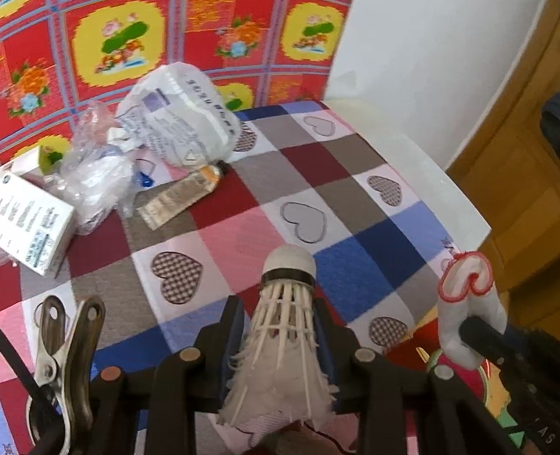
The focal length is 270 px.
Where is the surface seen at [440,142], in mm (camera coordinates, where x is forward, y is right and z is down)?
(1084, 787, -421)

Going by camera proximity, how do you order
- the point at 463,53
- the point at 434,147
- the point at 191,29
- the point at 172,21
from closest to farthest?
the point at 172,21 < the point at 191,29 < the point at 463,53 < the point at 434,147

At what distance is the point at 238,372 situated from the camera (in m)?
0.08

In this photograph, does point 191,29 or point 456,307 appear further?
point 191,29

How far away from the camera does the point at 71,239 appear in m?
0.22

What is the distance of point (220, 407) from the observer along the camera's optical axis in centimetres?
6.4

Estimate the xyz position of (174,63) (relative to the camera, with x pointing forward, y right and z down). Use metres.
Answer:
(0.271, -0.131, -0.209)

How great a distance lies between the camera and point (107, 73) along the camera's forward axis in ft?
0.76

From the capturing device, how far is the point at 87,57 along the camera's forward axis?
19.9cm

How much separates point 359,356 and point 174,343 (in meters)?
0.17

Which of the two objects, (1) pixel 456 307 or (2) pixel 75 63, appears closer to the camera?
(1) pixel 456 307

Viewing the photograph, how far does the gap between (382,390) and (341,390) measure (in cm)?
1.2

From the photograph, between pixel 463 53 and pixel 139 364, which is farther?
pixel 463 53

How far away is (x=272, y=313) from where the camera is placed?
3.88 inches

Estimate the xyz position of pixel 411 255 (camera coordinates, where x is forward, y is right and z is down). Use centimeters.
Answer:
(29.4, 16.0, 3.2)

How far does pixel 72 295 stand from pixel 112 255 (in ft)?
0.20

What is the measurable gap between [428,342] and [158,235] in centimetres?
74.4

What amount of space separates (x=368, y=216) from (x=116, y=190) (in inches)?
11.55

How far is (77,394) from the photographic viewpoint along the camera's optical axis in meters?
0.05

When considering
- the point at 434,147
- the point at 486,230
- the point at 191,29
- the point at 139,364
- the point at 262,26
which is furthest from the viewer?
the point at 434,147

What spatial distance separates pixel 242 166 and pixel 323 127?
0.17 meters

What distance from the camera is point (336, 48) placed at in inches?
15.50

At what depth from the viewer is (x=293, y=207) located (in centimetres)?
29.7
